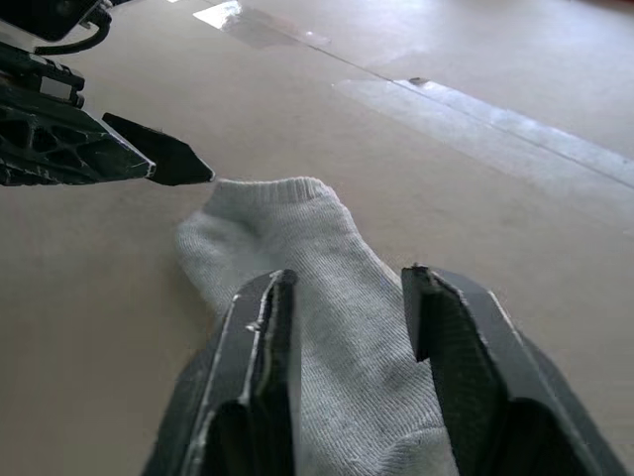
From the viewpoint of this photo, the surface at x=180, y=118 is 29.2 cm away.
The camera's distance to the surface at x=619, y=367 comes out to 13.2 cm.
The estimated depth of the surface at x=220, y=119 from the camera is 28.2 cm.
In camera coordinates, the surface at x=352, y=129 has a depth of 24.9 cm.
The surface at x=560, y=348 sits 13.9 cm from the camera.
The distance between the lens and the surface at x=320, y=232 is 18.6 cm.
In the real scene, the surface at x=619, y=367 and the surface at x=433, y=336 are separated by 9.7 cm, point to point.
The surface at x=433, y=336 lies at roughly 8.3 cm from the camera.
